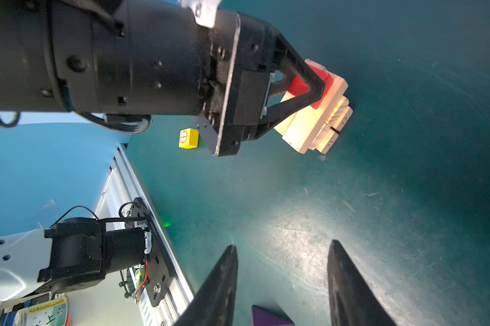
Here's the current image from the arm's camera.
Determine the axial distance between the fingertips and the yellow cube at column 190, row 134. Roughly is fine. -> Approximately 25cm.
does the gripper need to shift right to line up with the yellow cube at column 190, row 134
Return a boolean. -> False
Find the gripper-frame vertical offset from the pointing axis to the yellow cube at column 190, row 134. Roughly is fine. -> 6cm down.
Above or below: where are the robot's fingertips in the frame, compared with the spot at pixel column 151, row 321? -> Above.
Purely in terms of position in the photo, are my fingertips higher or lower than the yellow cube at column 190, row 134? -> Lower.
